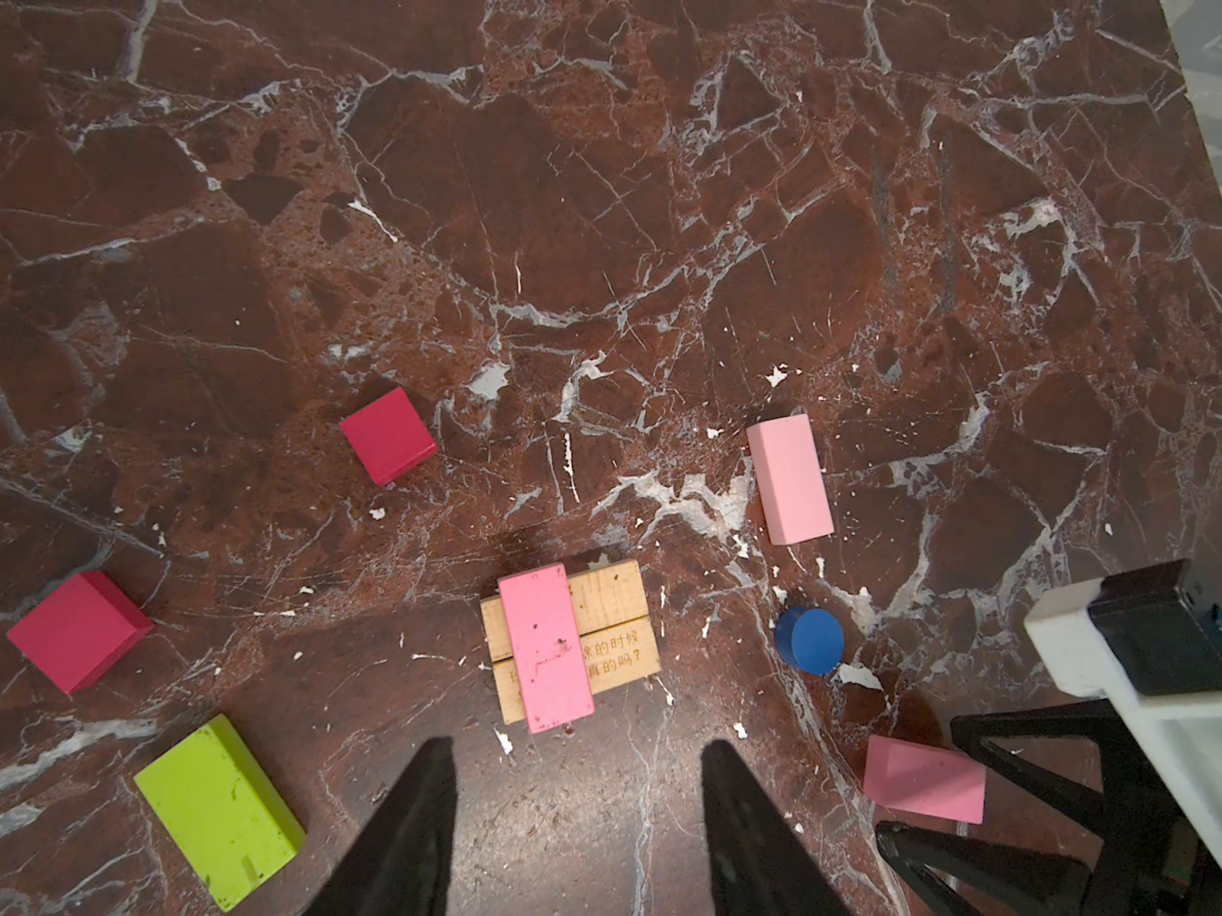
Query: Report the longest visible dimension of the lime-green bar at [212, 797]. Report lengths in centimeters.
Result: 5.9cm
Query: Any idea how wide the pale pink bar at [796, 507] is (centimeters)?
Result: 3.3cm
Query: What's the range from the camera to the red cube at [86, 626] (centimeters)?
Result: 20.2cm
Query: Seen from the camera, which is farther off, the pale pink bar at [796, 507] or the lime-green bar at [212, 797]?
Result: the pale pink bar
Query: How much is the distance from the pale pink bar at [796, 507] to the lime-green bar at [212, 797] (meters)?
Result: 0.279m
